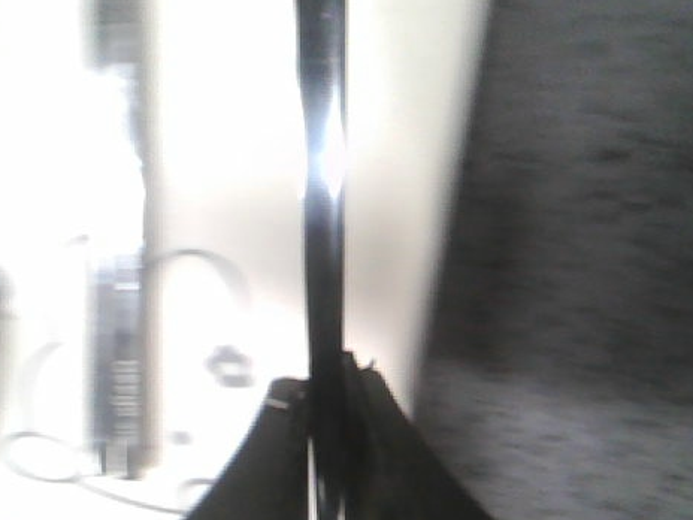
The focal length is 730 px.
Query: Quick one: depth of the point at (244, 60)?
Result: About 6.0 inches
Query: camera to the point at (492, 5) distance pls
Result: About 5.8 inches
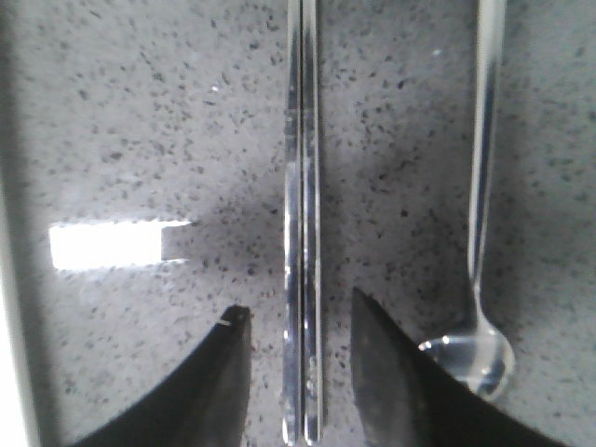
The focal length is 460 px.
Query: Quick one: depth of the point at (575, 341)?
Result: About 6.4 inches
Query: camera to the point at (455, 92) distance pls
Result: About 5.8 inches
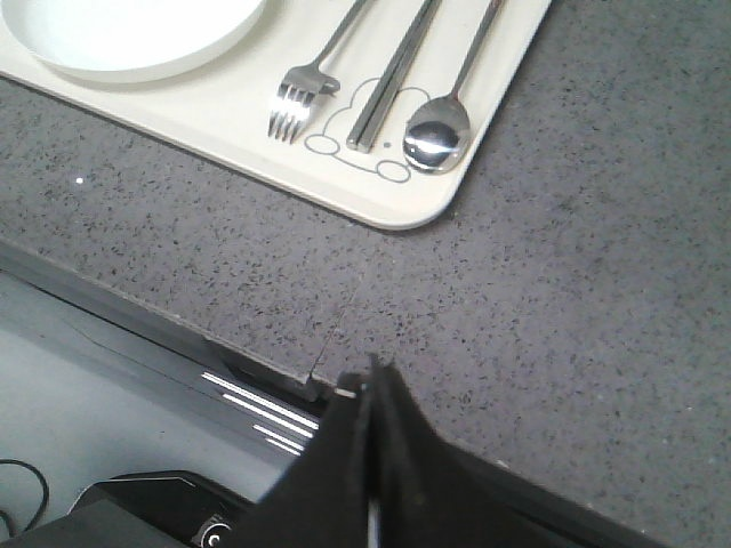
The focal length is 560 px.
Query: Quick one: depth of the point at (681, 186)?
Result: About 12.4 inches
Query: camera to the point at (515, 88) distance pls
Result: About 13.9 inches
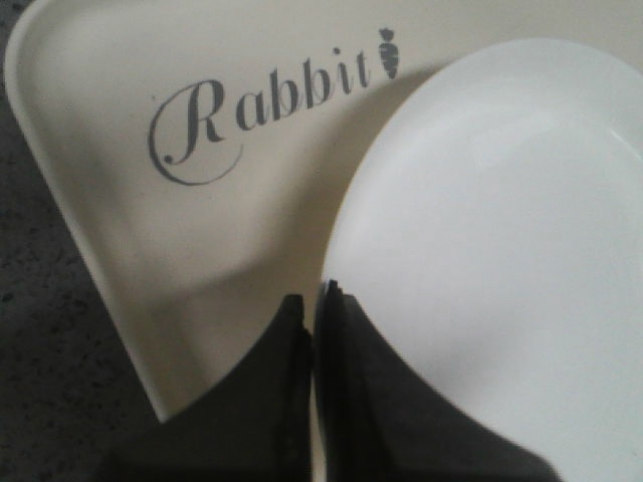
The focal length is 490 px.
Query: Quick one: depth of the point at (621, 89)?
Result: About 8.0 inches
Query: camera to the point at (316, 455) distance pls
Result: About 5.8 inches
